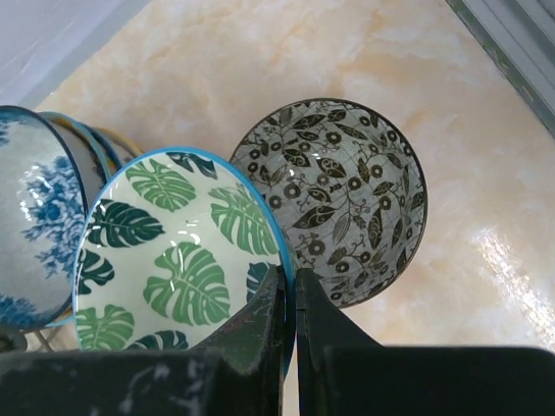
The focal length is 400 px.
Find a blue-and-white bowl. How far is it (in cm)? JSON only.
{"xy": [32, 193], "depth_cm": 24.8}
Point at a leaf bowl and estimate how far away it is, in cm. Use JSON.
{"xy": [181, 243], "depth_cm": 20.2}
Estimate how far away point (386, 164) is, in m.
0.24
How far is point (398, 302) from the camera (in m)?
0.26
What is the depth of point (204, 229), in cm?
19.7
